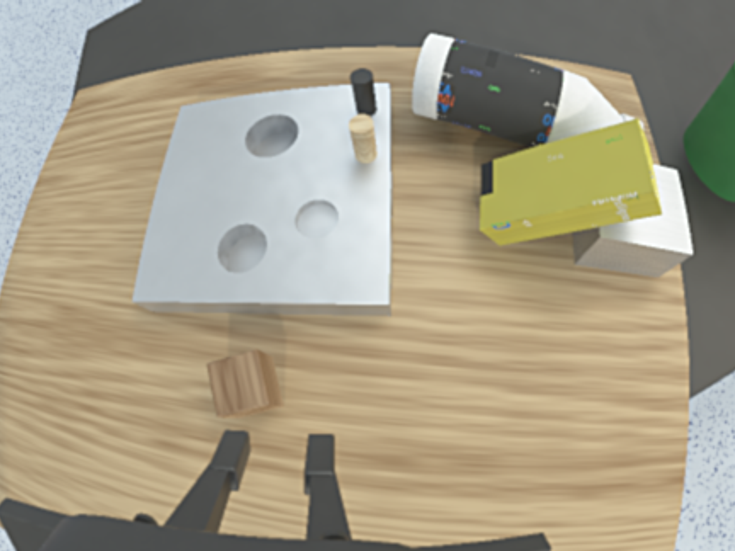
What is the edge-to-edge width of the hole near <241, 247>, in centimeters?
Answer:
2.9
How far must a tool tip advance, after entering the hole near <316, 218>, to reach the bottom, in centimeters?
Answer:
0.6
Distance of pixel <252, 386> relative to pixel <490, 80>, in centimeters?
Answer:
20.7
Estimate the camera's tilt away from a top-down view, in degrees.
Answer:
20
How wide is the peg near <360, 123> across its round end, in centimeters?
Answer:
1.3
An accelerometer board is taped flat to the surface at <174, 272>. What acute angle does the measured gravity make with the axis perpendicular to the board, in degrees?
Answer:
0
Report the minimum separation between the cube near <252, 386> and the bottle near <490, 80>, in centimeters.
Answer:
16.8
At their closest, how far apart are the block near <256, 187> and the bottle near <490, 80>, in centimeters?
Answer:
1.4
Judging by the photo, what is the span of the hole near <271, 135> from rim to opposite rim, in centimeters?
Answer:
3.5
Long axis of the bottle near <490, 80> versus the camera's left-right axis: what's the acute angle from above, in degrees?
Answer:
21
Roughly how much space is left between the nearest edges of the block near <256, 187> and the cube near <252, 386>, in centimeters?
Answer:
2.5
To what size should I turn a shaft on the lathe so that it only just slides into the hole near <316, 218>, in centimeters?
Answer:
2.4
